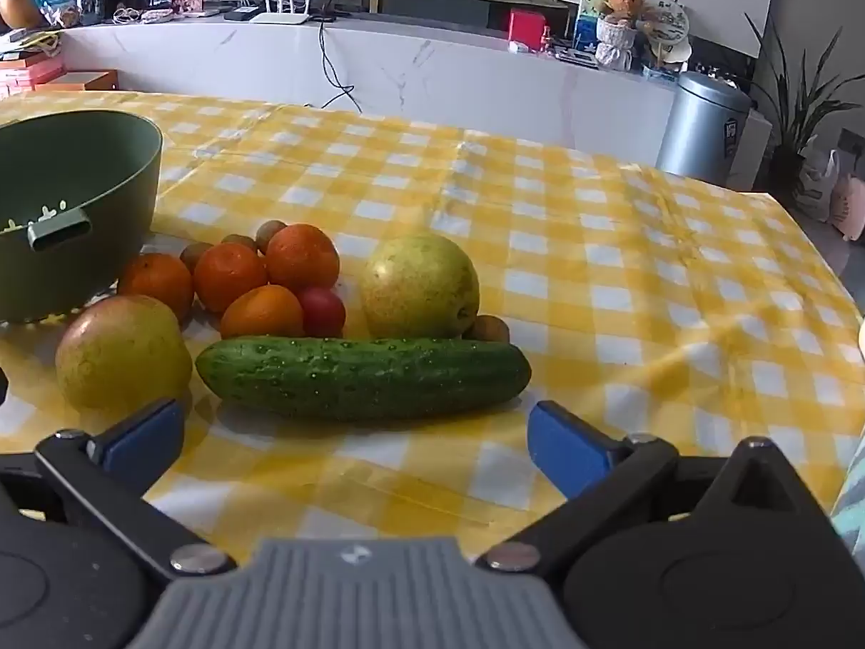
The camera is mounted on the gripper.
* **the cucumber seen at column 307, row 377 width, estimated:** 0.037 m
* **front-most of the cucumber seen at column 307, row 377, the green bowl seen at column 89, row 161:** the cucumber
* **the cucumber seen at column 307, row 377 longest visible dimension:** 0.159 m
